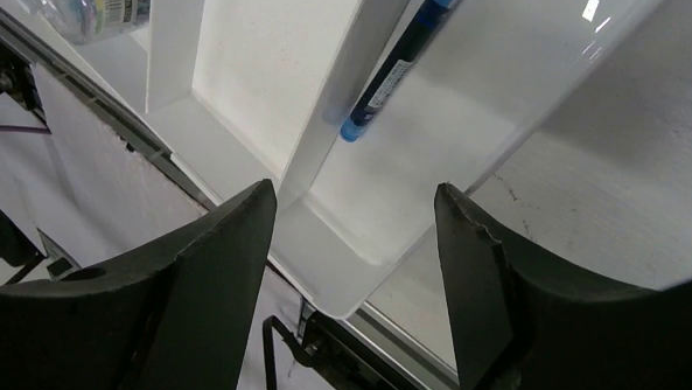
Prompt: find the forward offset of the blue pen seen at (409, 53) from the fingertips along the gripper's axis
I need it in centimetres.
Response: 5.6

Prompt: Is the closest approach of the TCP's axis to the blue pen seen at (409, 53) within 5 centimeters?
Response: Yes.

